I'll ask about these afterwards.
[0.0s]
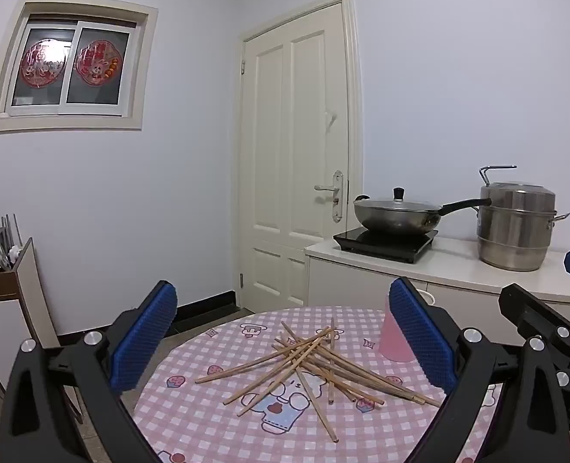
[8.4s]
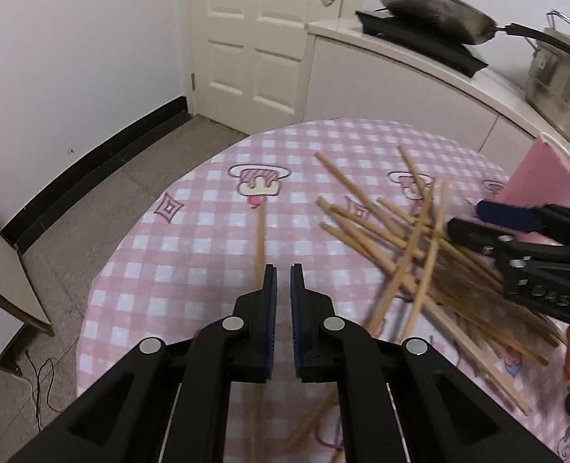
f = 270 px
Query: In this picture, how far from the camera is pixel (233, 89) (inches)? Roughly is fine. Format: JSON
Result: {"value_in": 48}
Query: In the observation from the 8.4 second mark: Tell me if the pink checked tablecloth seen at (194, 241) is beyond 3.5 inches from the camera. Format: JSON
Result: {"value": true}
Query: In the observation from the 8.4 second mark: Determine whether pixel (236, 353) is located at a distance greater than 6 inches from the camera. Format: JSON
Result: {"value": false}
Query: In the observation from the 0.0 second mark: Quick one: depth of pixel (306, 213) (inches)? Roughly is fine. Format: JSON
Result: {"value_in": 57}
